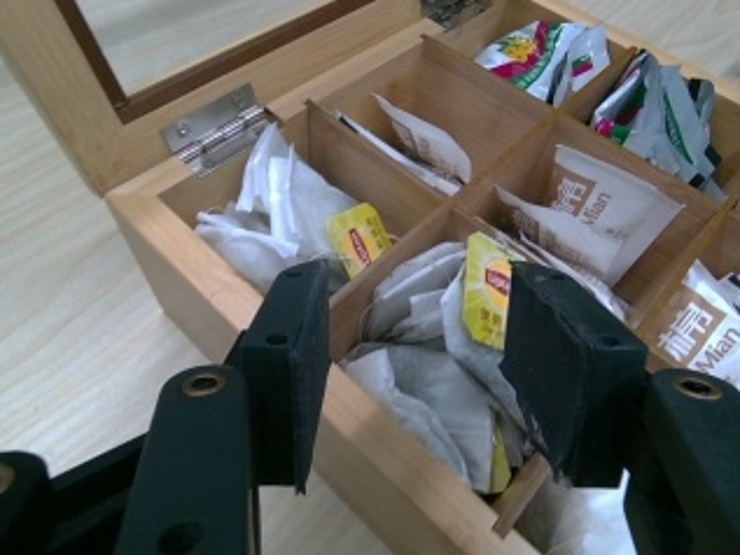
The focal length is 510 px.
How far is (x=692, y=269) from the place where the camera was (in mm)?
174

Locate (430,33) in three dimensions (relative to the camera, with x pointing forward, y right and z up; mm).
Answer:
(230, 28, 111)

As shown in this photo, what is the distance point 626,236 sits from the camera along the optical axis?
0.648 ft

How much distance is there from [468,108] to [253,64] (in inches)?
3.80

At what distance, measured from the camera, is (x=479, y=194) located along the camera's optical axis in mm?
182

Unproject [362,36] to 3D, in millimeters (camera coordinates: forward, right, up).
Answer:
(215, -3, 103)

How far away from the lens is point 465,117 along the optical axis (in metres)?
0.23

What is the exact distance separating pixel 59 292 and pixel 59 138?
9.8cm

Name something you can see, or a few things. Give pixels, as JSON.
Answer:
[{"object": "tea bags", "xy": [444, 348]}]

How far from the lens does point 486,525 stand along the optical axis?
11.6 centimetres

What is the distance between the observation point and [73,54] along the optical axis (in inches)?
5.79

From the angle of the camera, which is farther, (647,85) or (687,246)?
(647,85)

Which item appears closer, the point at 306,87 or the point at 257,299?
the point at 257,299

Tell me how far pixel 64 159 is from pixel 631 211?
11.02 inches

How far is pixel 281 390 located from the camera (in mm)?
73

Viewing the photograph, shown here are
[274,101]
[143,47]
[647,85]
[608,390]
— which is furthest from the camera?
[143,47]

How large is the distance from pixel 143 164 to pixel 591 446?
15.9 centimetres

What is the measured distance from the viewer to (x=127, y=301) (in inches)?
8.94
